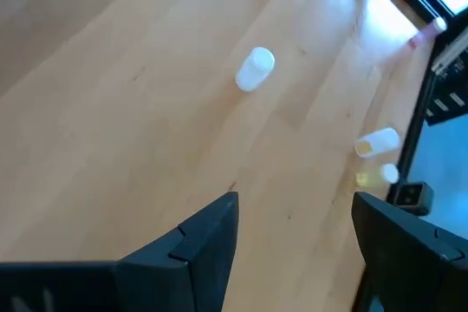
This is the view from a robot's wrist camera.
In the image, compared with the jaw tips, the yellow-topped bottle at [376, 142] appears higher.
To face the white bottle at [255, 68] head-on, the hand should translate 2.7 centimeters to the left and 4.2 centimeters up.
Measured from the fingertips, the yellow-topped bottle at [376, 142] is 33.7 centimeters away.
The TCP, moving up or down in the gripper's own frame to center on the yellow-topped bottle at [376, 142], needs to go 6.2 centimeters down.
